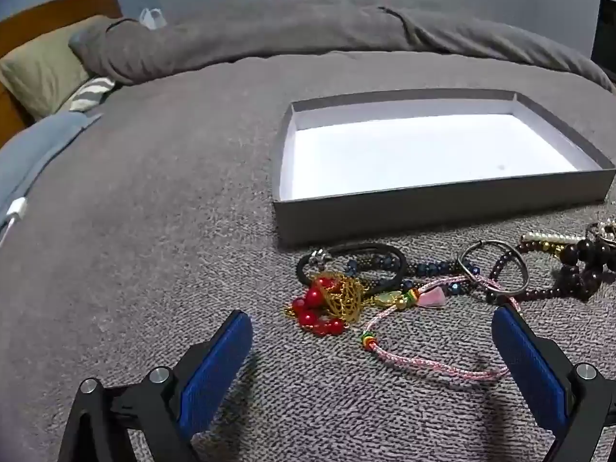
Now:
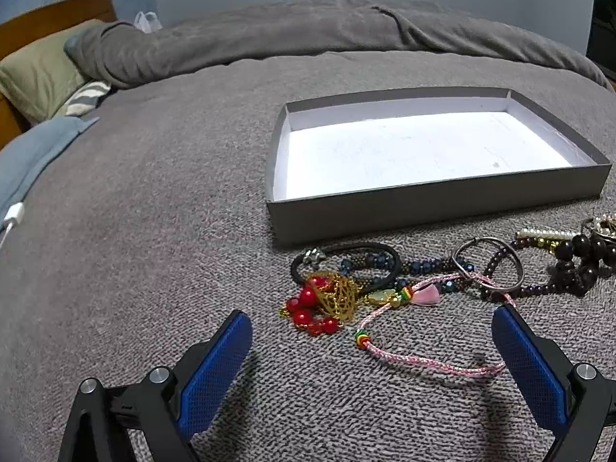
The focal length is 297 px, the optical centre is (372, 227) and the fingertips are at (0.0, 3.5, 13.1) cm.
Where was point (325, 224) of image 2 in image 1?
[331, 225]
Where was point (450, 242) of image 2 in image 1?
[456, 245]
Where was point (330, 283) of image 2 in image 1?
[337, 284]
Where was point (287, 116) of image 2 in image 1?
[293, 115]
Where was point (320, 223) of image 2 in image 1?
[327, 223]
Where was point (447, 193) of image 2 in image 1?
[454, 195]
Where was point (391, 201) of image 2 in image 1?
[399, 203]
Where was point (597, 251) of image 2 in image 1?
[602, 256]
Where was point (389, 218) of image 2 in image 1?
[396, 220]
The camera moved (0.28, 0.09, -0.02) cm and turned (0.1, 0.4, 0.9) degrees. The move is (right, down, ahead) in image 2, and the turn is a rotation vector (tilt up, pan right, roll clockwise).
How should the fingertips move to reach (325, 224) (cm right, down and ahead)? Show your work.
Same point in image 1: (331, 225)
Lens distortion: small
Corrected for the turn = (331, 225) rotated by (-0.1, -0.4, -0.9) degrees = (329, 226)
Parallax in x = 329 - 325 = 4 px, too small to triangulate
Depth ≈ 18.1 cm
Right of the camera = (x - centre x) × depth / focal length = (325 - 372) × 18.1 / 297 = -2.9 cm
Down from the camera = (y - centre y) × depth / focal length = (224 - 227) × 18.1 / 297 = -0.2 cm
Offset = (right, down, depth) - fingertips = (-2.9, -0.2, 18.1) - (0.0, 3.5, 13.1) = (-2.9, -3.7, 5.0) cm
Is that point where the fingertips would close? no
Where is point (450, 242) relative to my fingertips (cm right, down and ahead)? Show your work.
Same point in image 1: (456, 245)
Lens distortion: small
Corrected for the turn = (456, 245) rotated by (-0.1, -0.4, -0.9) degrees = (454, 244)
Parallax in x = 454 - 450 = 4 px, too small to triangulate
Depth ≈ 18.6 cm
Right of the camera = (x - centre x) × depth / focal length = (450 - 372) × 18.6 / 297 = 4.9 cm
Down from the camera = (y - centre y) × depth / focal length = (242 - 227) × 18.6 / 297 = 0.9 cm
Offset = (right, down, depth) - fingertips = (4.9, 0.9, 18.6) - (0.0, 3.5, 13.1) = (4.9, -2.6, 5.5) cm
Is that point where the fingertips would close? no
